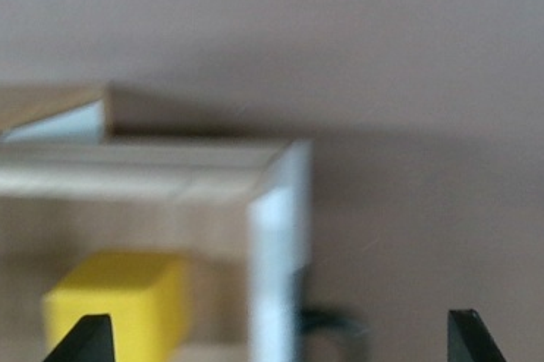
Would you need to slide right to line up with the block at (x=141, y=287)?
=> No
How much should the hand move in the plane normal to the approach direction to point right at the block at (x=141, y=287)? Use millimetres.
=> Left 77 mm / down 41 mm
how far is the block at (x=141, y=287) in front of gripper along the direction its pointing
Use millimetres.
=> 117 mm
